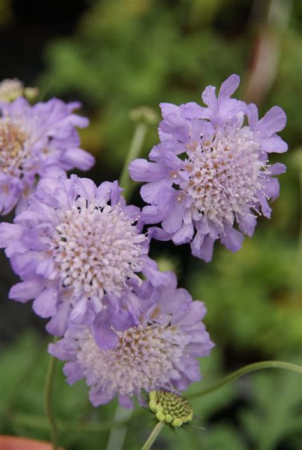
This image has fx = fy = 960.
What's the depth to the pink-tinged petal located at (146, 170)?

About 25.7 centimeters

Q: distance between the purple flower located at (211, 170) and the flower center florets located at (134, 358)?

About 5.8 centimeters

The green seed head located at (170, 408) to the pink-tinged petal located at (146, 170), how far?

About 6.5 centimeters

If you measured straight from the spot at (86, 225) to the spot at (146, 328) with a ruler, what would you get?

About 4.0 centimeters

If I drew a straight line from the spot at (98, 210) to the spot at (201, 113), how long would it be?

About 3.8 centimeters

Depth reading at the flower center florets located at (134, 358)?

About 27.2 centimeters

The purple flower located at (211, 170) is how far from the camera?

About 26.0 centimeters

